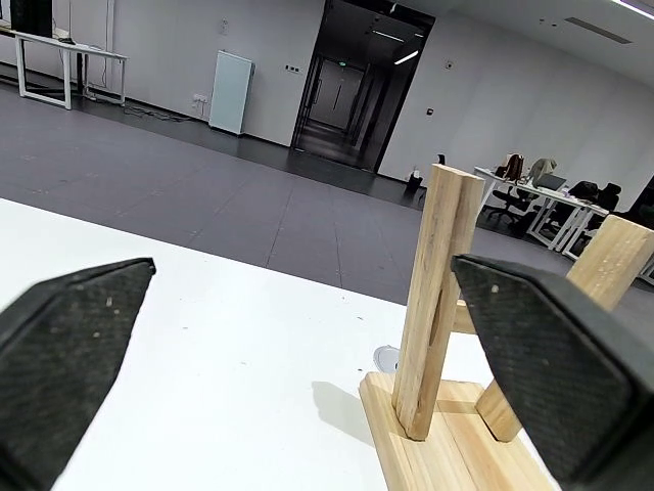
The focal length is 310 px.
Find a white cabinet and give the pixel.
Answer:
(232,95)

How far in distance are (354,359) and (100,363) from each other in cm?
32.3

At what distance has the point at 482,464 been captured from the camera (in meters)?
0.27

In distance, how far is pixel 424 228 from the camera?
23.9 cm

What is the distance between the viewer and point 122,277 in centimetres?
8.2

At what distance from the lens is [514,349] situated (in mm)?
71

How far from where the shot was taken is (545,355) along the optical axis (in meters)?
0.06

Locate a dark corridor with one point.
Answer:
[353, 97]

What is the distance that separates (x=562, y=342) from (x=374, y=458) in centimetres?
26.0

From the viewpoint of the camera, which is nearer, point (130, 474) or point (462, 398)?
point (130, 474)

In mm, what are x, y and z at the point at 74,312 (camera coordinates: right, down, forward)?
(-52, 12, 65)

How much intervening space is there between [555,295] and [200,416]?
10.78 inches

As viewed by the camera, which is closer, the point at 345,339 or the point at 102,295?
the point at 102,295

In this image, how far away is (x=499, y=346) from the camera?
7.7 centimetres

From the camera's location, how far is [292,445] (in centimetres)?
25.7

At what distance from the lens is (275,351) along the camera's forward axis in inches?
13.58

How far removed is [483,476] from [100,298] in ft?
1.03

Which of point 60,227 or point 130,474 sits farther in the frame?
point 60,227

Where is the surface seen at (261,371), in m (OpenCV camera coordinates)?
(-0.062, 0.117, 0.315)
